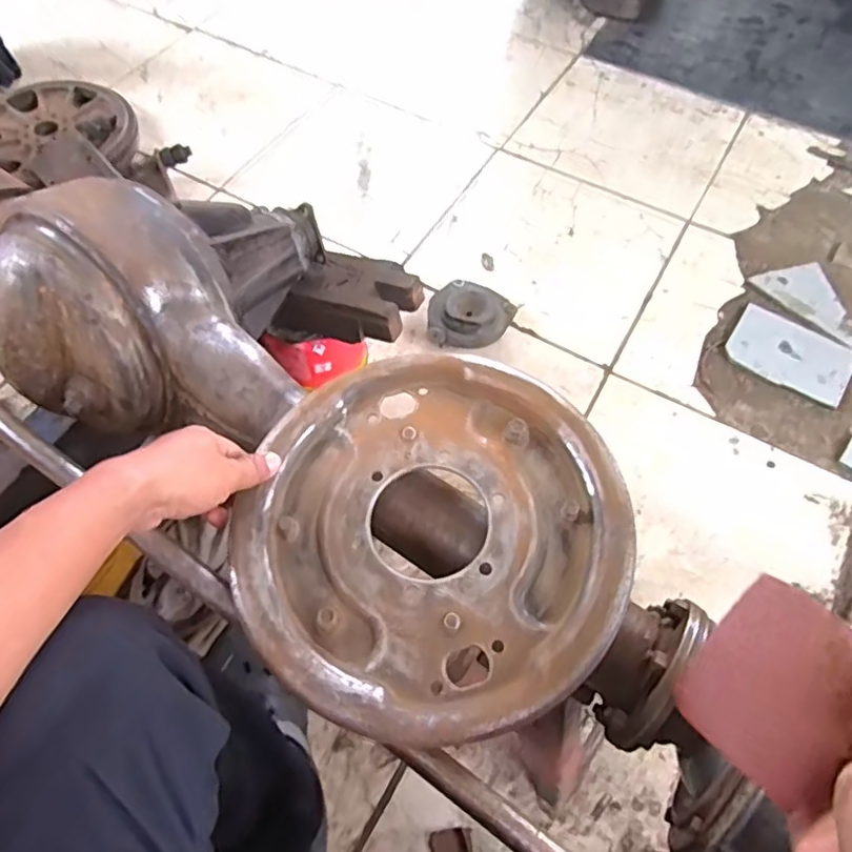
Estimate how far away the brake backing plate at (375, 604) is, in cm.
47.5
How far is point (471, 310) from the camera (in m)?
0.992
